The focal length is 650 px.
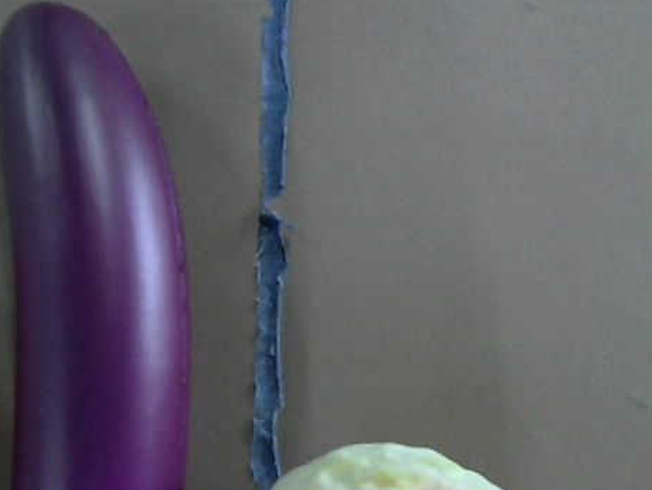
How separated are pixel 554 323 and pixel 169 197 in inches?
4.55

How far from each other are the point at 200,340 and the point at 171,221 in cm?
3.9

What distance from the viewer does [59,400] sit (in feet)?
0.491

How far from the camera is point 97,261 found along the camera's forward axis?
15.4 centimetres

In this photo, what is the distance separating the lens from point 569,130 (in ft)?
0.659

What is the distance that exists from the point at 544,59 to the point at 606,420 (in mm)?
112

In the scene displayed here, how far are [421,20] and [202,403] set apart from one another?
13.5cm

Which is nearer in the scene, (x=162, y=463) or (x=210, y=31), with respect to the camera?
(x=162, y=463)

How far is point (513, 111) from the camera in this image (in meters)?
0.201

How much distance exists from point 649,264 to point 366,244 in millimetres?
86

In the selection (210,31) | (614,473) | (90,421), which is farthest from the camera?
(210,31)

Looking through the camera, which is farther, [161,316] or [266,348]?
[266,348]

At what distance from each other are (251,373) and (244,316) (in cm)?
1.7

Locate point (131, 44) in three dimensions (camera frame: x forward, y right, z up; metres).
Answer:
(0.204, -0.060, 0.062)

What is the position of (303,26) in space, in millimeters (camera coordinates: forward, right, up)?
(206, -7, 68)

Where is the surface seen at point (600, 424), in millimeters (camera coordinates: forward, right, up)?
(185, 80, -52)

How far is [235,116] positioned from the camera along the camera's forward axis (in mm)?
200

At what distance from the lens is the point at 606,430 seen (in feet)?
0.607

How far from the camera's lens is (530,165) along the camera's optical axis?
0.652 feet

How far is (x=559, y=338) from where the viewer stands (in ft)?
0.622

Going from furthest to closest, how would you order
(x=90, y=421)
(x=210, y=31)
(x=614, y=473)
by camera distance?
1. (x=210, y=31)
2. (x=614, y=473)
3. (x=90, y=421)

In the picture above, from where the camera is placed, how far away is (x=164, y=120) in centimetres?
20.0

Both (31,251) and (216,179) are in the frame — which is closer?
(31,251)
